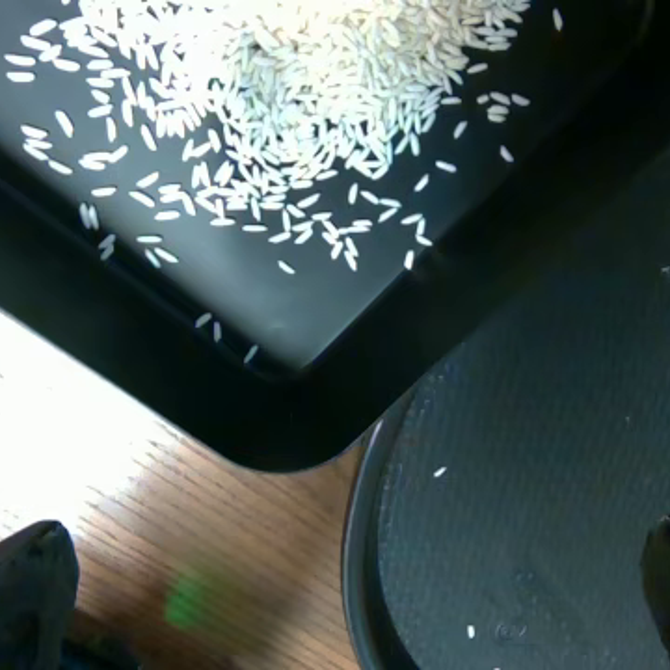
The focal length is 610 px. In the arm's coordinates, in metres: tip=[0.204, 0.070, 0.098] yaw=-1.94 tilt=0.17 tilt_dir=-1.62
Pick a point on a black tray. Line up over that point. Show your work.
Black tray: pixel (620, 75)
Where the gripper would land: (304, 310)
Gap right in the image ≈ 0.094 m
Gap up in the image ≈ 0.071 m
Image right, in the arm's axes = (cos(yaw), sin(yaw)) = (cos(-1.94), sin(-1.94)) = (-0.361, -0.933)
Image up, in the arm's axes = (-sin(yaw), cos(yaw)) = (0.933, -0.361)
Move = gap right × image right + gap up × image up = 0.094 × (-0.361, -0.933) + 0.071 × (0.933, -0.361) = (0.032, -0.113) m
New position = tip + move = (0.204, 0.070) + (0.032, -0.113) = (0.236, -0.043) m
Length of the move = √(0.032² + (-0.113)²) = 0.117 m
Lined up to begin with (within 0.02 m)? 0.117 ≥ 0.02, so no
